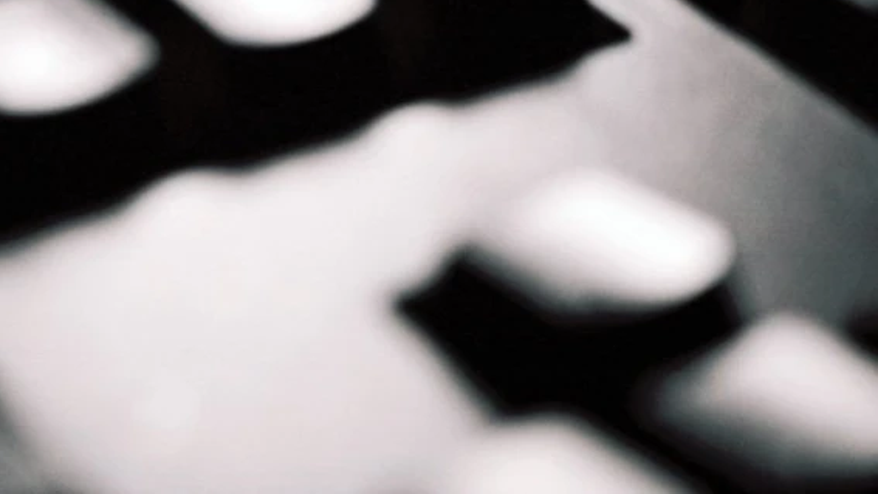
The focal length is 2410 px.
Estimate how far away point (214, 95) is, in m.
0.150
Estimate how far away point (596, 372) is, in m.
0.133
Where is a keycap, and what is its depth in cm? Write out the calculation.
Position in the image: (579, 291)
Edge pixels: (425, 329), (734, 254)
Size in pixels = sqrt((734 - 425)^2 + (329 - 254)^2) = 318 px
Actual size ≈ 1.8 cm
Depth = focal length * actual size / size in pixels = 2410 * 1.8 / 318 = 13.6 cm
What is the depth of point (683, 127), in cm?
15.8
